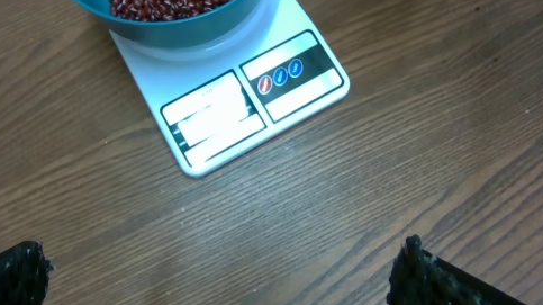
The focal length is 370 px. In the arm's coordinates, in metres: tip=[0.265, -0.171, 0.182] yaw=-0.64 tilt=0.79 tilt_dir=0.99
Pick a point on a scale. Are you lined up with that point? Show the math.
Scale: pixel (232, 88)
Going straight down, the gripper lands at: (238, 260)
Offset right in the picture ≈ -0.005 m
Offset up in the picture ≈ 0.130 m
Picture right, in the arm's axes = (cos(yaw), sin(yaw)) = (cos(-0.64), sin(-0.64)) = (0.802, -0.597)
Picture up, in the arm's axes = (-sin(yaw), cos(yaw)) = (0.597, 0.802)
Move = offset right × picture right + offset up × picture up = -0.005 × (0.802, -0.597) + 0.130 × (0.597, 0.802) = (0.074, 0.107) m
Target = tip + move = (0.265, -0.171) + (0.074, 0.107) = (0.339, -0.064) m
Distance to move = √(0.074² + 0.107²) = 0.130 m
Lined up (within 0.02 m)? 0.130 ≥ 0.02, so no
